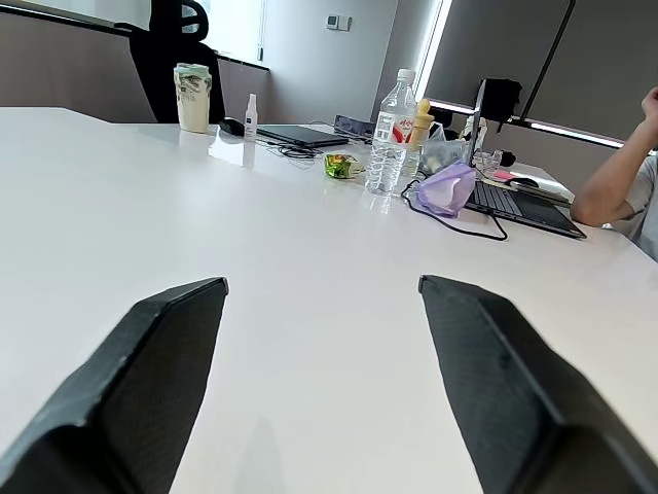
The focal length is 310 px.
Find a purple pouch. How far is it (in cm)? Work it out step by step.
Location: (444, 195)
Edge pixels: (430, 210), (464, 162)
Apparent span = sqrt((464 - 430)^2 + (210 - 162)^2) = 59 px
True span: about 10.8 cm
Distance from the camera = focal length * true span / apparent span = 310 * 10.8 / 59 = 56.7 cm
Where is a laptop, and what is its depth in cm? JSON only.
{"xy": [521, 208], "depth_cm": 72.2}
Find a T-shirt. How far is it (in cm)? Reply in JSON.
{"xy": [641, 228], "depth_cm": 72.2}
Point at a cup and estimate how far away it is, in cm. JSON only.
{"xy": [192, 79], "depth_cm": 74.1}
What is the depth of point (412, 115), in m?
0.590
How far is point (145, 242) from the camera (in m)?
0.321
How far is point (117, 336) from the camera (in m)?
0.063
